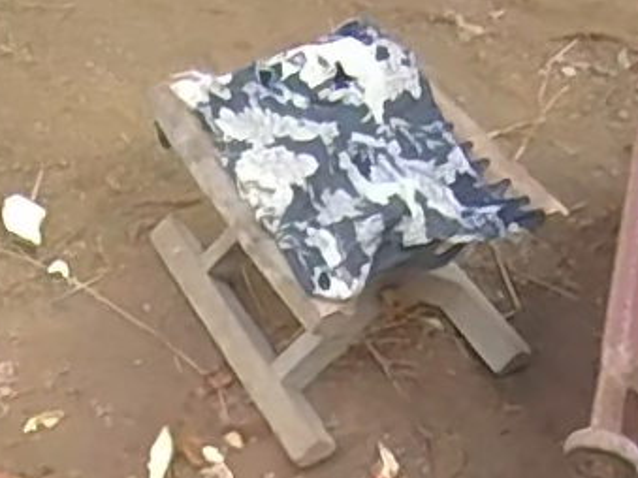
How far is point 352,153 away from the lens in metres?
0.789

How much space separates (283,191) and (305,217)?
2.7cm

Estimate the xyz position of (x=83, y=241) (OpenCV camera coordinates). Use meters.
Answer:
(-0.222, 0.003, 0.980)

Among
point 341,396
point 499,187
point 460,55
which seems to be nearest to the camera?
point 499,187

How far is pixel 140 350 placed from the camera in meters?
0.908

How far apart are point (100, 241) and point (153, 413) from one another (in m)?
0.197

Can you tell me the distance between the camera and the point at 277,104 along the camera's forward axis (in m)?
0.827

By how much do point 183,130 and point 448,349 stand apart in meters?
0.294

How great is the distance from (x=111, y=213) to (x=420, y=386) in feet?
1.127

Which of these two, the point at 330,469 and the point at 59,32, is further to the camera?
the point at 59,32

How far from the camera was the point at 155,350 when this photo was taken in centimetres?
90.8

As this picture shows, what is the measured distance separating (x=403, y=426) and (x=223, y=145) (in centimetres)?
27.2

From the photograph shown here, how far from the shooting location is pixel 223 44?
1188 millimetres

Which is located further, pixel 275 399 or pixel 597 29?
pixel 597 29

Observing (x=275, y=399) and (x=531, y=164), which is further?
(x=531, y=164)

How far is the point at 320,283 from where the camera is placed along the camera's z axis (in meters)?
0.694

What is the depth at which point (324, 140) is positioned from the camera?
79.4cm

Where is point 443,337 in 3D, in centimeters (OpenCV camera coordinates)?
(10.6, 8.4, 90.5)

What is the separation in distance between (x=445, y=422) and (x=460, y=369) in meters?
0.052

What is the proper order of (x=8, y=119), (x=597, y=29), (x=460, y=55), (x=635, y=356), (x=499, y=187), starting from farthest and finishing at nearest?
(x=597, y=29) > (x=460, y=55) > (x=8, y=119) > (x=499, y=187) > (x=635, y=356)

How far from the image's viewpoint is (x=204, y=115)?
2.647 ft

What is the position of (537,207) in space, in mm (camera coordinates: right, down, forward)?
(153, -22, 745)

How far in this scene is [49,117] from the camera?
3.516 feet
